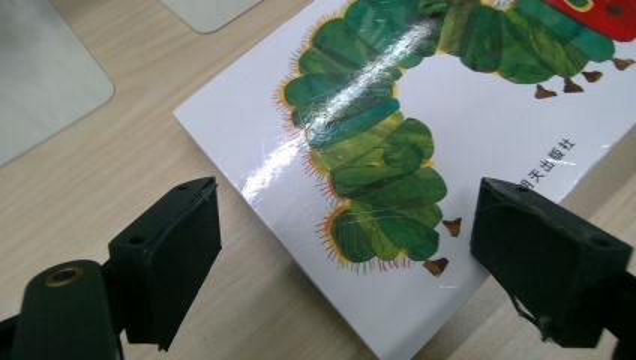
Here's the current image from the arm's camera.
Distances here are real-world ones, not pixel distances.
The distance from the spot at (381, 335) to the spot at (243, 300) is 53 millimetres.
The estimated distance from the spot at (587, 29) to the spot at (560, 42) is 12 millimetres.
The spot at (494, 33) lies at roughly 122 millimetres from the camera.
